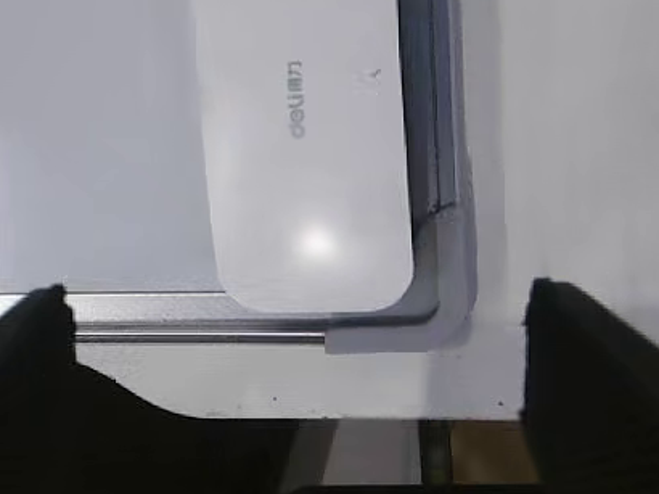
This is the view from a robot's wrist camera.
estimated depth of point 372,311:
9.6 inches
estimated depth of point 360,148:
9.0 inches
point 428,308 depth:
10.3 inches
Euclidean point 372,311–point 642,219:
3.8 inches
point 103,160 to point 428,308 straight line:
4.9 inches
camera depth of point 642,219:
10.4 inches
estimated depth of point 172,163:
10.9 inches
